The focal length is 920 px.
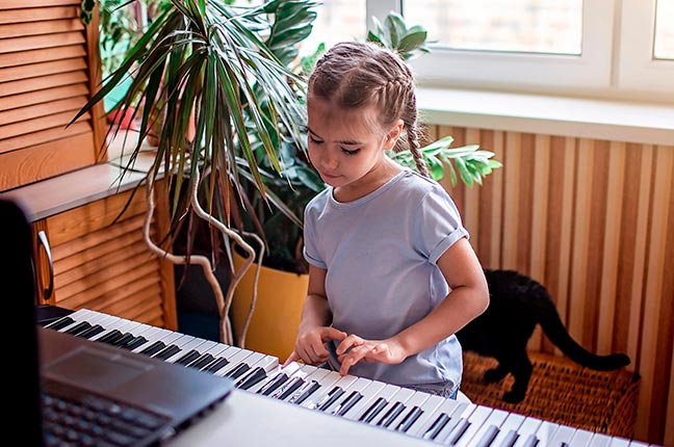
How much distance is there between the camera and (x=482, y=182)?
234cm

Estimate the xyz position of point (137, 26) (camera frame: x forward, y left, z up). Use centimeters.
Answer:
(255, 55, 54)

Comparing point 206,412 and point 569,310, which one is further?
point 569,310

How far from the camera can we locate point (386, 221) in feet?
5.17

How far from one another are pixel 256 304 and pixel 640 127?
1052 mm

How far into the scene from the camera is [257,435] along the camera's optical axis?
3.03ft

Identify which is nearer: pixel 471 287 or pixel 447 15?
pixel 471 287

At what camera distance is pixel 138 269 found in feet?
7.68

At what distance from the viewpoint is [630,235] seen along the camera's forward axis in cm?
221

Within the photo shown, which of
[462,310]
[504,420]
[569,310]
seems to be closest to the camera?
[504,420]

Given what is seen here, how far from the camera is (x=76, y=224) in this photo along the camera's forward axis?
6.89 feet

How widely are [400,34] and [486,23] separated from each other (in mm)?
427

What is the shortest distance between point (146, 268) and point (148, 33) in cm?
64

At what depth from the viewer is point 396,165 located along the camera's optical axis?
1650mm

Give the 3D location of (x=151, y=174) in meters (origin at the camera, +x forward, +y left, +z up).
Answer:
(2.16, 0.43, 0.12)

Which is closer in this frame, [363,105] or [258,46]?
[363,105]

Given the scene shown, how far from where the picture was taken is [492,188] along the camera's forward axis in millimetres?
2381

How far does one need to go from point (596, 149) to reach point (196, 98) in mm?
957

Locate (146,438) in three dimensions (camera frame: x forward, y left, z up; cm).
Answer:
(82, 17, -19)

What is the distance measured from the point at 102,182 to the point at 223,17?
0.49m

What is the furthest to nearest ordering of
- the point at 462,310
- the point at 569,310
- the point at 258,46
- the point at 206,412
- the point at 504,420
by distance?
1. the point at 569,310
2. the point at 258,46
3. the point at 462,310
4. the point at 504,420
5. the point at 206,412

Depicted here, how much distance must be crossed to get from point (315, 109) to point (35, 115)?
879mm

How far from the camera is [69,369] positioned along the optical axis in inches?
37.9
